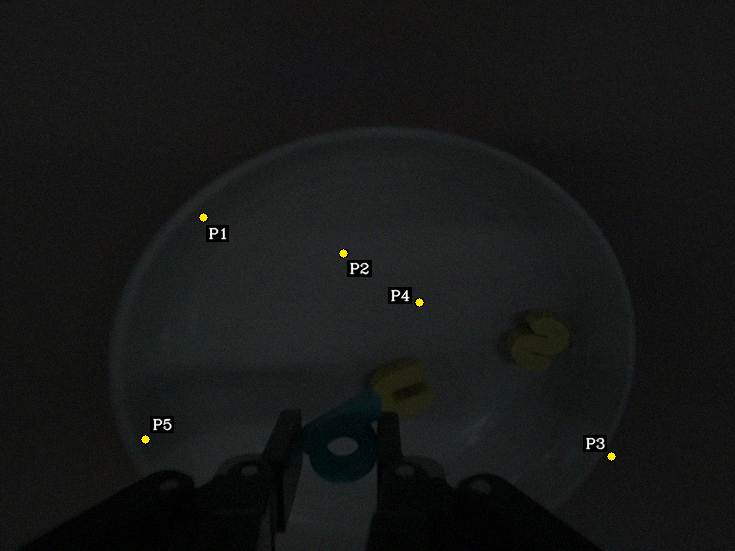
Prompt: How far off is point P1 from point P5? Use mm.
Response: 92 mm

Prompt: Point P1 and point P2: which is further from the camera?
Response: point P2

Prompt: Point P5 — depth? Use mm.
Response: 172 mm

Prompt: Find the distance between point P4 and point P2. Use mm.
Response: 38 mm

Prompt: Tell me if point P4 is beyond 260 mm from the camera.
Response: no

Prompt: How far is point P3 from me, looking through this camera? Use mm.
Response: 223 mm

